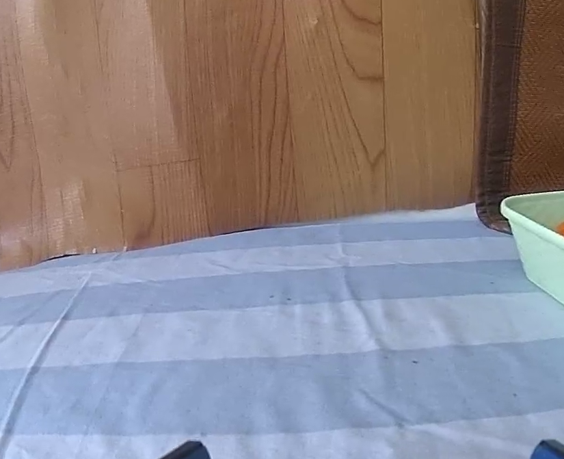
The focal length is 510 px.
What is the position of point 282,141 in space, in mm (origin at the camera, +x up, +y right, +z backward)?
(85, -2, -494)

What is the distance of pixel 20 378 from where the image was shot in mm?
290

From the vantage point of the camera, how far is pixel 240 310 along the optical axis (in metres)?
0.34

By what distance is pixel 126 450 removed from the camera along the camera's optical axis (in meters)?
0.22

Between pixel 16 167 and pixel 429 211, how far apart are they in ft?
1.46

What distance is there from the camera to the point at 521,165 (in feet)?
1.57

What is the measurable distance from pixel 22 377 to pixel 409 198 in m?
0.39

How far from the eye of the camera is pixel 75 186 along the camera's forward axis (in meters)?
0.51

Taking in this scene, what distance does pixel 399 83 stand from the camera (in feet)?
1.53

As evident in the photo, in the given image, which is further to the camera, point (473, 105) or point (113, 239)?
point (113, 239)

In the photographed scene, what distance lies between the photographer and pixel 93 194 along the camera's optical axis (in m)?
0.51

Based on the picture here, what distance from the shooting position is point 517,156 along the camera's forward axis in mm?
476

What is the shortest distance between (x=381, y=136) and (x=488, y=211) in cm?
13.4

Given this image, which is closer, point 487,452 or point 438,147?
point 487,452

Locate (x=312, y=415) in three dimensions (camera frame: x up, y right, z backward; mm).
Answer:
(-88, 13, -232)

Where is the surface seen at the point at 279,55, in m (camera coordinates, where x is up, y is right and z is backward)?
(0.165, -0.007, -0.465)

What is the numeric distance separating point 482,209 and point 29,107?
483 millimetres

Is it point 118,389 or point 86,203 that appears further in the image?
point 86,203

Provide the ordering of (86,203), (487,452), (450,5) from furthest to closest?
(86,203), (450,5), (487,452)

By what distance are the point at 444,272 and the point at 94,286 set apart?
0.29 metres

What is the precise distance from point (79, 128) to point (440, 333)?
1.313ft

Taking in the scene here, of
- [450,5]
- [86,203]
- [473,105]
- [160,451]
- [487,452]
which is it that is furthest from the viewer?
[86,203]

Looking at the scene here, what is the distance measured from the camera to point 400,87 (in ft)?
1.54
